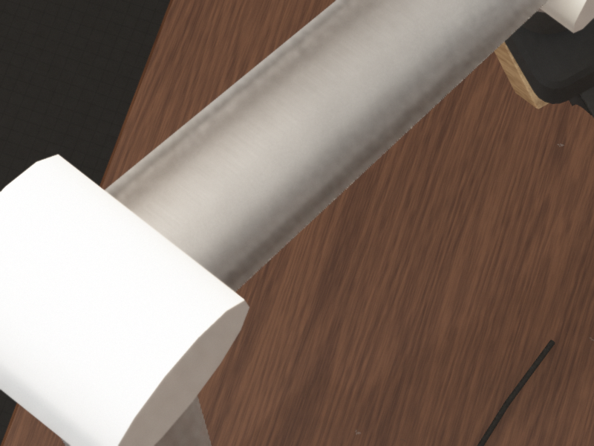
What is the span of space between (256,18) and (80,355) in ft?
2.804

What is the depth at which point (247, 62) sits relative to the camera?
1677 millimetres

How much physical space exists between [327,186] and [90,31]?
174.5 cm

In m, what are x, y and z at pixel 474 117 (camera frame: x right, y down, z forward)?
(0.117, -0.070, 1.674)

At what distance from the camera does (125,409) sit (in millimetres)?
852

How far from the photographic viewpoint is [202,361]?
2.921 ft

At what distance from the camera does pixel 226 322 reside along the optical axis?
0.881 meters

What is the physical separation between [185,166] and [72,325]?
0.307ft

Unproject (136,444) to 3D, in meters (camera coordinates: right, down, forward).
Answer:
(-0.056, 0.078, 0.886)

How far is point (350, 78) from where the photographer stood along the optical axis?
98.7cm

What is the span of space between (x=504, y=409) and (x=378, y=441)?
0.083 metres

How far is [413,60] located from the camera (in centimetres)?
101.6

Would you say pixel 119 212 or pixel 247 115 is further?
pixel 247 115

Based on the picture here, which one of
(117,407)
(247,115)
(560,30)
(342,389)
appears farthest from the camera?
(342,389)

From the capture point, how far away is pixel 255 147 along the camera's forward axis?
3.084 ft

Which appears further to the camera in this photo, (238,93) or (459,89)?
(459,89)

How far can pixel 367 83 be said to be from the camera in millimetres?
992

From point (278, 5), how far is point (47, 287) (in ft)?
2.807

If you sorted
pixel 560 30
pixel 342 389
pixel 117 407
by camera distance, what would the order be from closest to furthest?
pixel 117 407, pixel 560 30, pixel 342 389

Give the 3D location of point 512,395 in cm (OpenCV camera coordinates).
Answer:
(13.7, 10.9, 160.3)

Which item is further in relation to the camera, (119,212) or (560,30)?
(560,30)

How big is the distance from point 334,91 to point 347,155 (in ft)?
0.083

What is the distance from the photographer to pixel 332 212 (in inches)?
64.69
